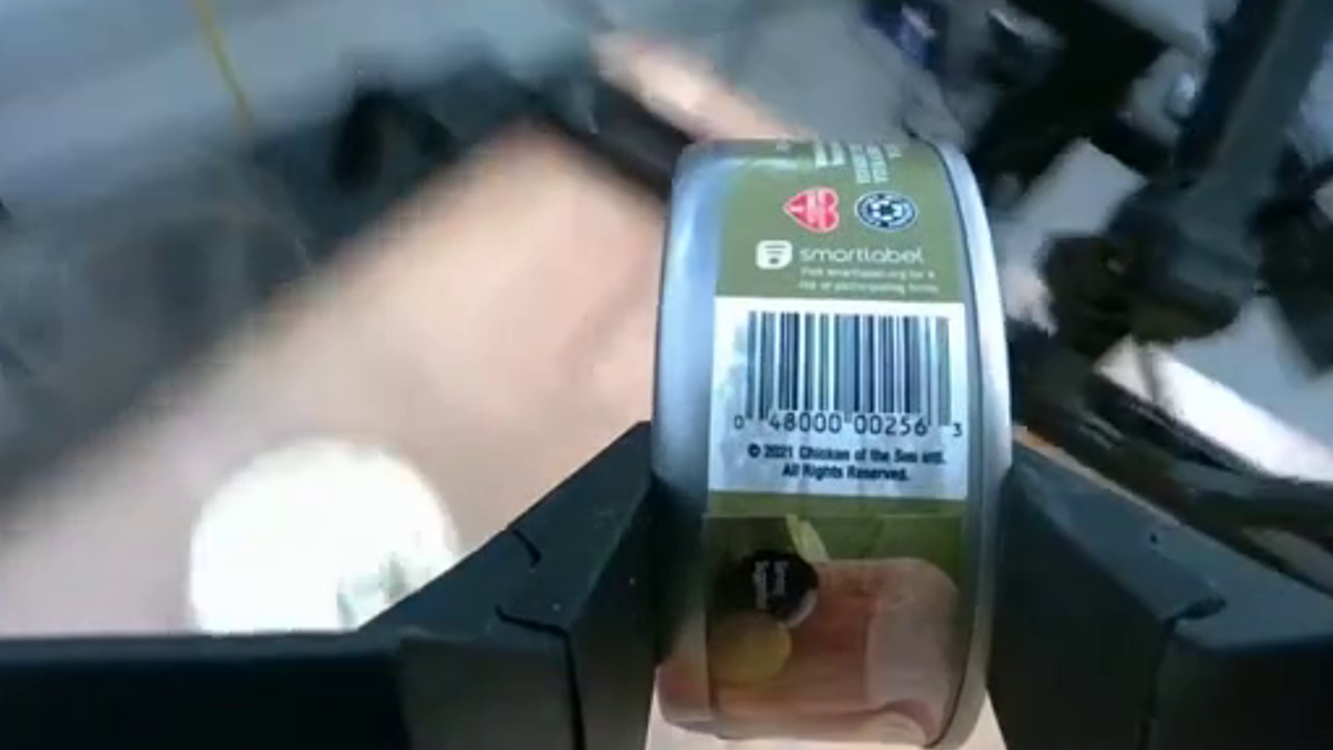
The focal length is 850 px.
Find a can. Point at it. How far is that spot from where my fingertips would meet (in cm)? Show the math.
Where the fingertips would meet: at (799, 446), depth ~ 11.0 cm
Can: at (832, 359), depth ~ 8.6 cm
Ahead = object depth - fingertip depth = 8.6 - 11.0 = -2.4 cm
Right of the fingertips ~ 0.1 cm
Down from the fingertips ~ -1.3 cm
Distance = sqrt(ahead**2 + right**2 + down**2) = sqrt((-2.4)**2 + 0.1**2 + (-1.3)**2) = 2.7 cm
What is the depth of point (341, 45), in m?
1.79
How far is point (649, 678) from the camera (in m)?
0.09
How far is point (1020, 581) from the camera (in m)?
0.08
